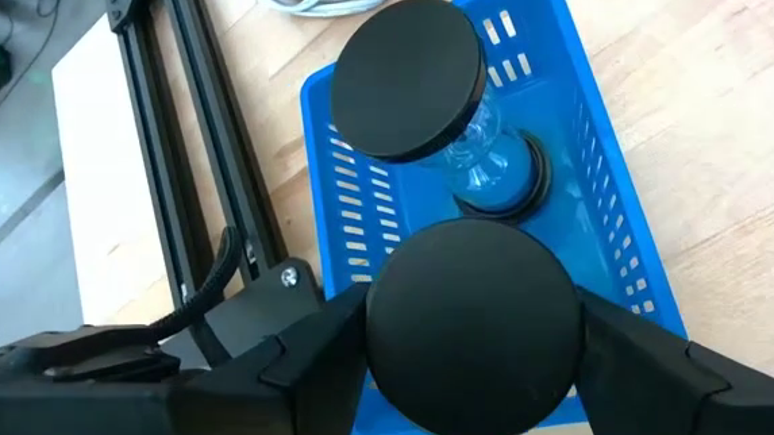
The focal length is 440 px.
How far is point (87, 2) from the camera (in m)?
2.252
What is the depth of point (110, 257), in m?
0.328
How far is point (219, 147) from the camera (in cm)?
27.6
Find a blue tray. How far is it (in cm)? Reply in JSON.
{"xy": [382, 200], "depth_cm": 21.4}
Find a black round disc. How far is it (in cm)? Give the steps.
Position in the image: (476, 314)
Edge pixels: (366, 330), (581, 330)
Size in pixels = 581 - 366 = 215 px
Real size ~ 4.3 cm
Depth = focal length * real size / size in pixels = 440 * 4.3 / 215 = 8.8 cm
